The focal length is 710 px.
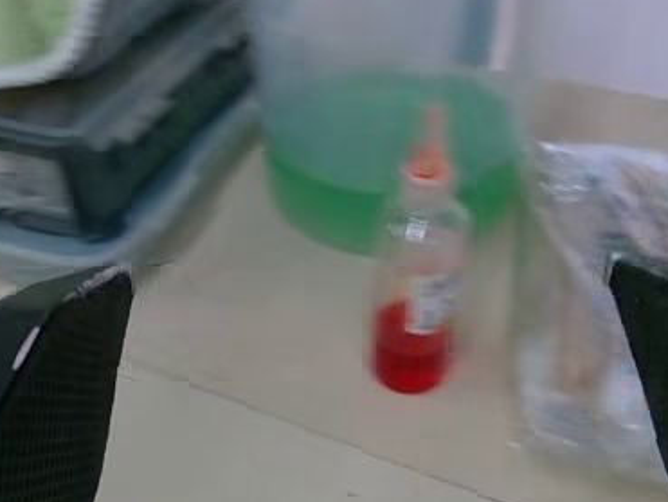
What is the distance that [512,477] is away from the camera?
302mm

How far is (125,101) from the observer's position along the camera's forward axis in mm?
373

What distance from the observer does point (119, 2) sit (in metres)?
0.38

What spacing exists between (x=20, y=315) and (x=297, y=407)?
10.49 inches

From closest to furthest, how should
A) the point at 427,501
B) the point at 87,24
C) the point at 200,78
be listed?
1. the point at 427,501
2. the point at 87,24
3. the point at 200,78

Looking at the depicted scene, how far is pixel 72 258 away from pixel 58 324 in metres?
0.31

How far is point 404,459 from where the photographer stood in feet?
1.01

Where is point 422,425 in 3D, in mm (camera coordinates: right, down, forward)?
(39, 79, 322)

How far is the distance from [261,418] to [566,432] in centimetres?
13.1

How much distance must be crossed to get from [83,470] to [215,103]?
404mm

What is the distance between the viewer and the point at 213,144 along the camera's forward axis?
1.473 ft

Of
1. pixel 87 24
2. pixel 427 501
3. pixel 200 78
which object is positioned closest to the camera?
pixel 427 501

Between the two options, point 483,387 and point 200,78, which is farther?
point 200,78

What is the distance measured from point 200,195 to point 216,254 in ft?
0.21

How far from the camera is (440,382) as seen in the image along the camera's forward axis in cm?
33.9

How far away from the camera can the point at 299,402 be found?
1.087 ft

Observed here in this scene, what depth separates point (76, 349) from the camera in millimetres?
77

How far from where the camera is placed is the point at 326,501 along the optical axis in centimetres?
29.3

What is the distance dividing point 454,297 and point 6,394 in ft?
0.87

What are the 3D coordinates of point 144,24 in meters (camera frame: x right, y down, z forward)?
(-0.109, -0.131, 0.399)

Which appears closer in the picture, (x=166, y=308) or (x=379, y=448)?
(x=379, y=448)

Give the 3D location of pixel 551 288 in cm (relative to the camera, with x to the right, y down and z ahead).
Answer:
(10.0, 1.7, 33.0)
